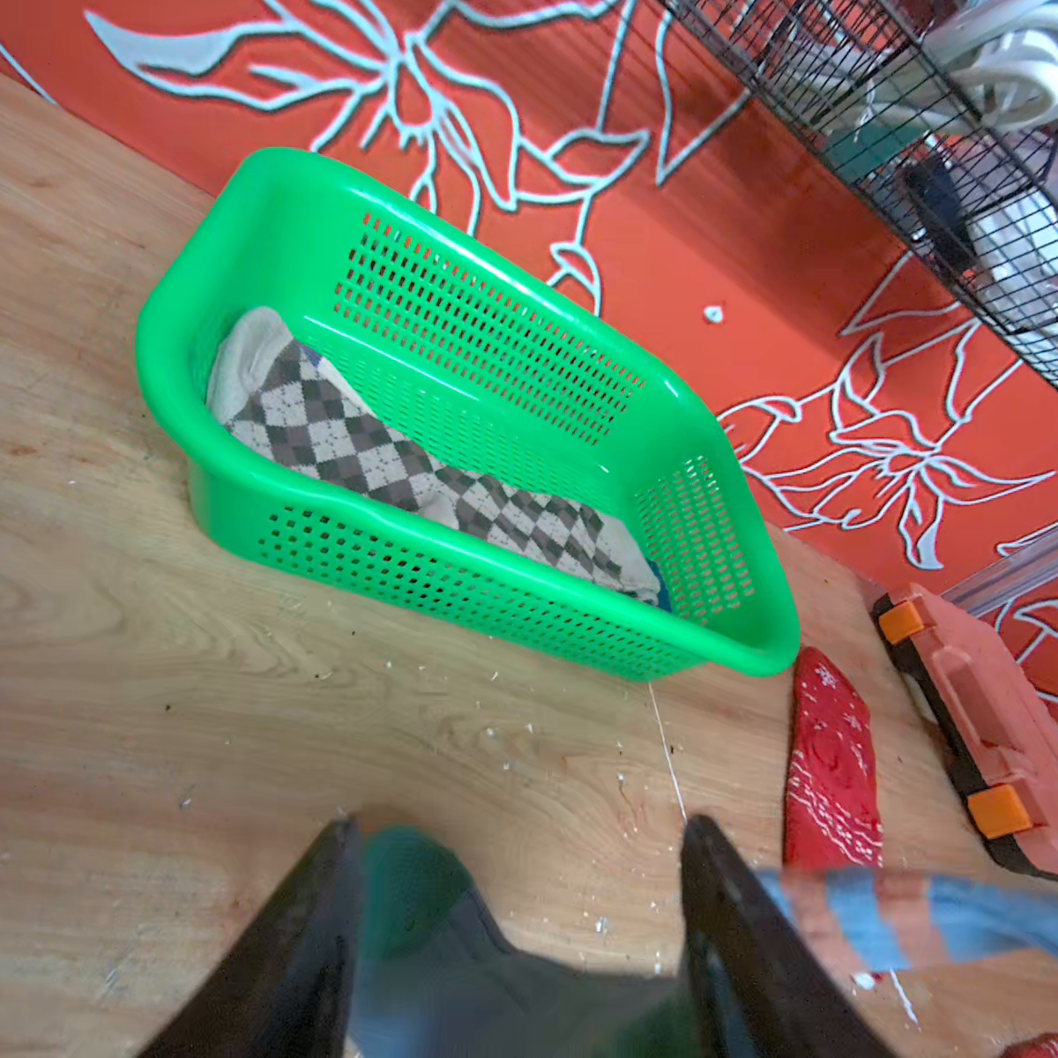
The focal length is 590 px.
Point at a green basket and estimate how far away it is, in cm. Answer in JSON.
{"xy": [471, 354], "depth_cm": 44.9}
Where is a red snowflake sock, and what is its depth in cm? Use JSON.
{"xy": [830, 773], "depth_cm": 44.3}
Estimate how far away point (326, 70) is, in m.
0.423
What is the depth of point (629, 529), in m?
0.483
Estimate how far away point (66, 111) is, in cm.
40.7
